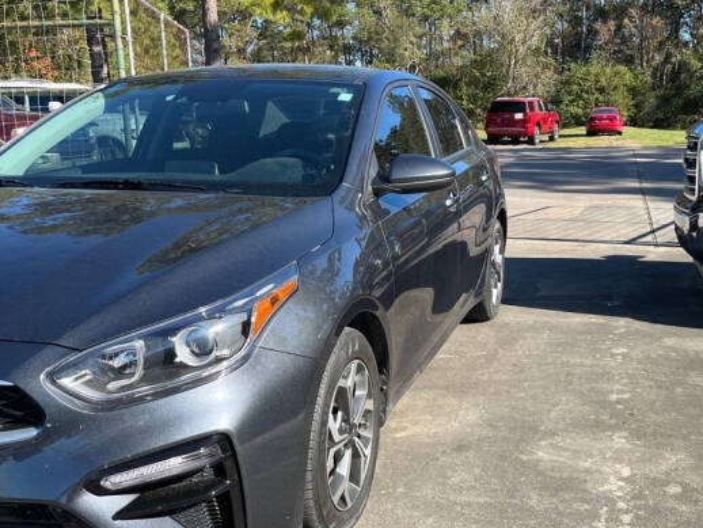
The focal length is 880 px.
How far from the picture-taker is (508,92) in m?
50.8

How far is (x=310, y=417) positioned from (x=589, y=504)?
49.8 inches

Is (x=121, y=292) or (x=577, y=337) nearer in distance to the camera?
(x=121, y=292)

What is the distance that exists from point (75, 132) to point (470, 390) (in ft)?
7.52

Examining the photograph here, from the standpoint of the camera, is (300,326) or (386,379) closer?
(300,326)

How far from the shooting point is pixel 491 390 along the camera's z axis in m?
4.53

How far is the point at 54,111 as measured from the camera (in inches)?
171

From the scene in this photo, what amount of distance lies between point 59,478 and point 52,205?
4.55 feet

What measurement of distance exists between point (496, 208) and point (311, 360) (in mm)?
3270

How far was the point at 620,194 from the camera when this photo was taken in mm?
13375

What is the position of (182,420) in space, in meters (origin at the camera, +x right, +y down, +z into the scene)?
(-0.43, 0.40, 2.24)

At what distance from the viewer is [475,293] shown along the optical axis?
515 centimetres

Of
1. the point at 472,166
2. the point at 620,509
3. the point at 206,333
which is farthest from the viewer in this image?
the point at 472,166

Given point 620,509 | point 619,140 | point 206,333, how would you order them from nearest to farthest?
1. point 206,333
2. point 620,509
3. point 619,140

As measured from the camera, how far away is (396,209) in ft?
11.6

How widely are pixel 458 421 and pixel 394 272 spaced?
1102 mm

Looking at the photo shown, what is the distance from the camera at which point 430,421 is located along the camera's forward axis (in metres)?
4.13

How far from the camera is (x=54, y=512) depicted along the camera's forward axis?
2.15m

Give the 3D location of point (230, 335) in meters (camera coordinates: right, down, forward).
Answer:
(-0.33, 0.20, 2.41)

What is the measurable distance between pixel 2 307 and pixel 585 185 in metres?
13.6

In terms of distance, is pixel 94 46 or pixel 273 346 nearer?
pixel 273 346

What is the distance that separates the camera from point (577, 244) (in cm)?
901

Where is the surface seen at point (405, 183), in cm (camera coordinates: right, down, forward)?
(21, -31, 343)
